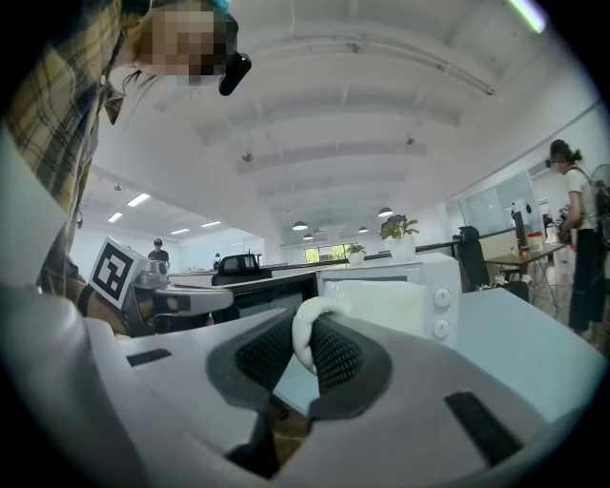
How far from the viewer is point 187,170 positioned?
2.125 metres

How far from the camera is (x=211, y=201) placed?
2.998 meters

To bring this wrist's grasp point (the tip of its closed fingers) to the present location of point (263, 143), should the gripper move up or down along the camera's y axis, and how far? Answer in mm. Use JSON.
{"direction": "up", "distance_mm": 2199}

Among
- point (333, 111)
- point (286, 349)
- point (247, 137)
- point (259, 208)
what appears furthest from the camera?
point (259, 208)

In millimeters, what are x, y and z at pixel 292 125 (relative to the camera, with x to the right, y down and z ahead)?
(-283, -2275, 2384)

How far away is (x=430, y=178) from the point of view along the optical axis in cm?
315.1

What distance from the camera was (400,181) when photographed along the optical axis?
14.264ft

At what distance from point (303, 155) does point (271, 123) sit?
4.069ft

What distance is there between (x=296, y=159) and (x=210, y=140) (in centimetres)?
207.9

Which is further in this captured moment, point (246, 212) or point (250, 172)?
point (246, 212)

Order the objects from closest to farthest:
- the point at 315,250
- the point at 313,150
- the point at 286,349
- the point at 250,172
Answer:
the point at 286,349 < the point at 313,150 < the point at 250,172 < the point at 315,250

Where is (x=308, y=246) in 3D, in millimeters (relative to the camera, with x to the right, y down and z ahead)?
(82, 263, 6336)

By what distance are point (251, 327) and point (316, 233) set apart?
629.6cm

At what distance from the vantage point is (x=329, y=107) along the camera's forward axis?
201.8 centimetres

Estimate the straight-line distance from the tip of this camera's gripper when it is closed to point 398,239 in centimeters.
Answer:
41.6

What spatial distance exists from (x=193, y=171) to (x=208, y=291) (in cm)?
334.0

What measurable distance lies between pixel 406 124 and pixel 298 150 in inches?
100.30

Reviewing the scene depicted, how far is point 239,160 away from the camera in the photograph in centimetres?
314.9

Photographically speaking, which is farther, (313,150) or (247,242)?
(247,242)

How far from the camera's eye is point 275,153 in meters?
3.156

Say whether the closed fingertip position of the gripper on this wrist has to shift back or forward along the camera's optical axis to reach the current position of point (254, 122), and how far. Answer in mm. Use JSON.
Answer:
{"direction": "forward", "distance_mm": 2072}

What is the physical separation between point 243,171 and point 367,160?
11.364ft

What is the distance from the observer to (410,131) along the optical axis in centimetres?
236.9

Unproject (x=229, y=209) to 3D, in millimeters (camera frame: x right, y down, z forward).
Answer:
(-2174, -881, 3711)

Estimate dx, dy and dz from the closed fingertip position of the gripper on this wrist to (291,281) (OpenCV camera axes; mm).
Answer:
(-41, 76, 332)

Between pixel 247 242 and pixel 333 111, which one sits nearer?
pixel 333 111

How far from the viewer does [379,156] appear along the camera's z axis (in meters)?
3.372
